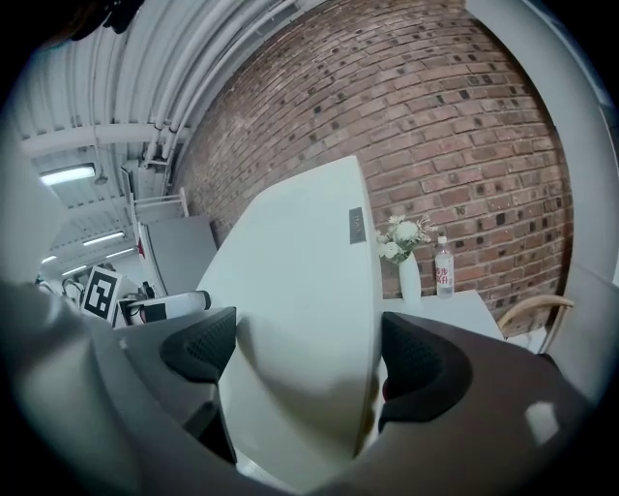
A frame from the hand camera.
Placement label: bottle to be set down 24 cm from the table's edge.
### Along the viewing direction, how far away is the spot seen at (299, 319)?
7.6 centimetres.

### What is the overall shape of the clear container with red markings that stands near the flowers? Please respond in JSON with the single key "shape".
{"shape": "cylindrical"}

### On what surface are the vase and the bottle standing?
They are standing on a white tabletop.

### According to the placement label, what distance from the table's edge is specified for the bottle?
24 cm

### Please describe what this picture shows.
A gripper with dark, textured fingers is positioned around a large white panel-like object in a room with a brick wall, with white flowers in a vase and a clear bottle on a white table nearby.

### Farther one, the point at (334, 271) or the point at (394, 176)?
The point at (394, 176).

